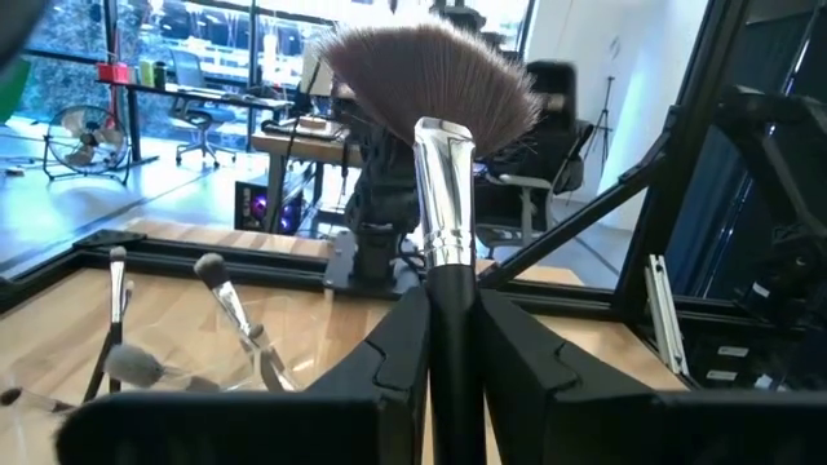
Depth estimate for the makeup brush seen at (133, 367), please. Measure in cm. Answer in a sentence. The depth is 22.9 cm.
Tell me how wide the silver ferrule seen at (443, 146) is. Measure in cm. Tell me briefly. About 1.4 cm, judging by the image.
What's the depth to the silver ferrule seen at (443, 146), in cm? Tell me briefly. 11.4 cm or so.
